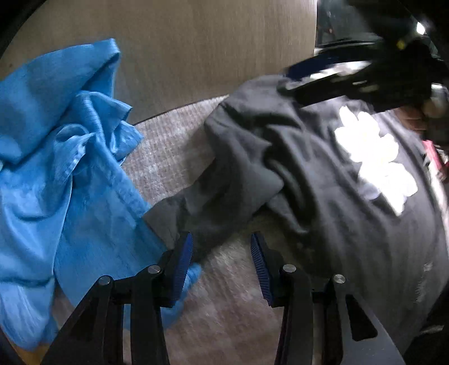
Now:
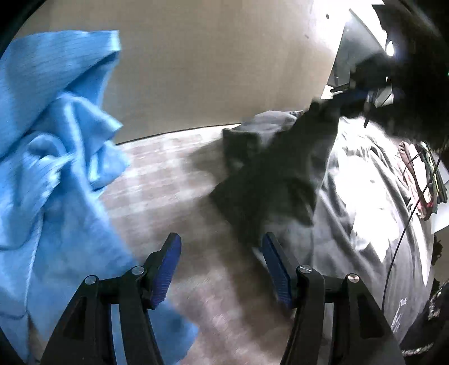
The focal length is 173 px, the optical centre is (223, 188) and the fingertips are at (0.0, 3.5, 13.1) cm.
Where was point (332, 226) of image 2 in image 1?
[337, 174]
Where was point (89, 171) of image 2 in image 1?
[110, 146]
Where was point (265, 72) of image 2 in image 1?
[247, 44]
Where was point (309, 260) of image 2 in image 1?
[315, 203]
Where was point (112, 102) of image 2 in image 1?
[122, 91]
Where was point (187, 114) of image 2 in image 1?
[187, 91]
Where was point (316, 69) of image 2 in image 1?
[299, 33]
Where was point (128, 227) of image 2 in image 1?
[145, 184]
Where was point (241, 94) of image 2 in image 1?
[230, 67]
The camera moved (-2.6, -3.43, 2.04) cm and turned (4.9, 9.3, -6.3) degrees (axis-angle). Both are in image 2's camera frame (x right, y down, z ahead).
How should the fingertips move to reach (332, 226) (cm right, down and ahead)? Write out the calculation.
Same point in image 1: (337, 174)
Lens distortion: too large to triangulate
Depth ~ 16.7 cm
Right of the camera ~ 12.7 cm
Down from the camera ~ 4.3 cm
From the fingertips = (right, down, depth) - fingertips = (12.7, 4.3, 16.7) - (0.0, 3.5, 13.1) = (12.7, 0.8, 3.6) cm
If I closed now, would that point be between the fingertips? no
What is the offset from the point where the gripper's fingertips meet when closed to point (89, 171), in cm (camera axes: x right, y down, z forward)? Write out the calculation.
Same point in image 1: (110, 146)
Lens distortion: too large to triangulate
Depth ~ 12.1 cm
Right of the camera ~ -12.1 cm
Down from the camera ~ -1.5 cm
From the fingertips = (right, down, depth) - fingertips = (-12.1, -1.5, 12.1) - (0.0, 3.5, 13.1) = (-12.1, -5.0, -1.0) cm
If I closed now, would that point be between the fingertips? no
